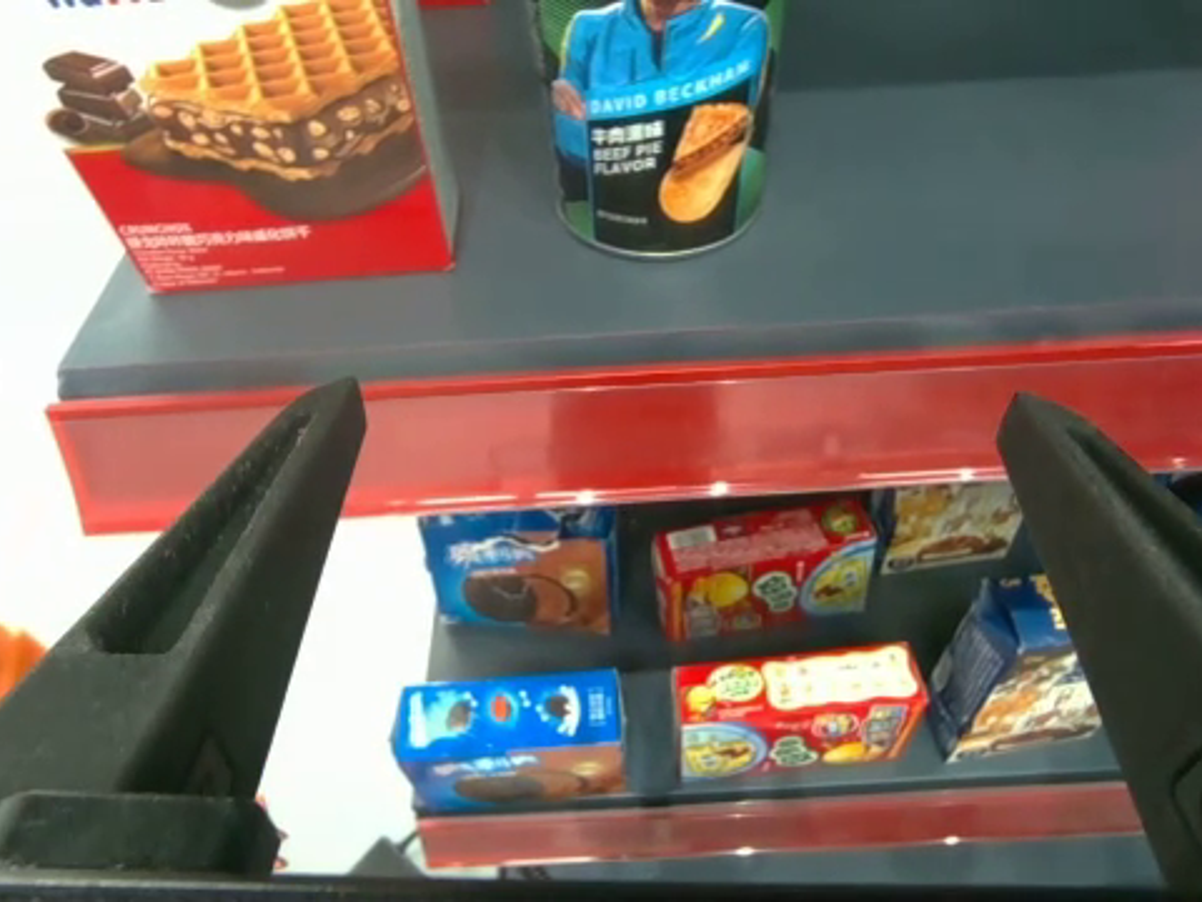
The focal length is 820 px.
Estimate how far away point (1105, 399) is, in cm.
22.8
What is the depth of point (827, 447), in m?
0.23
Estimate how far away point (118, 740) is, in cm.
6.9
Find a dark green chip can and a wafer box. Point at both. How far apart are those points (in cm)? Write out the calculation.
Dark green chip can: at (662, 126), depth ≈ 21.6 cm
Wafer box: at (256, 126), depth ≈ 20.7 cm
Gap in the image plane ≈ 10.4 cm
Depth gap = 21.6 - 20.7 = 0.9 cm
Distance = √(gap in the image plane² + depth gap²) = √(10.4² + 0.9²) = 10.4 cm
